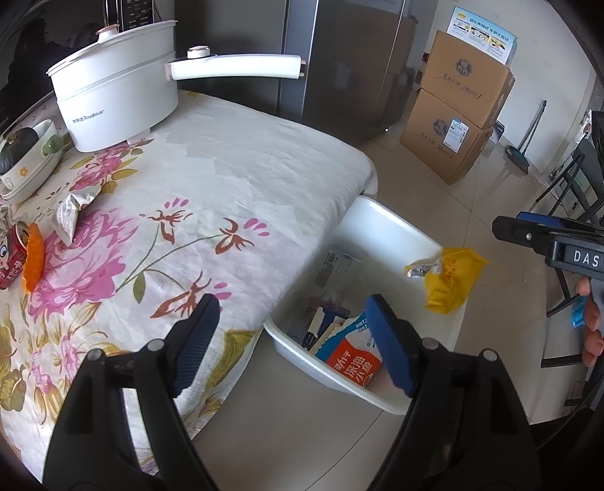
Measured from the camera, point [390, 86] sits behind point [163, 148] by 38.9 centimetres.
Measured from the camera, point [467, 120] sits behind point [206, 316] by 51.3 centimetres.
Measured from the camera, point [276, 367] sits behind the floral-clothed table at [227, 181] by 16.6 centimetres.
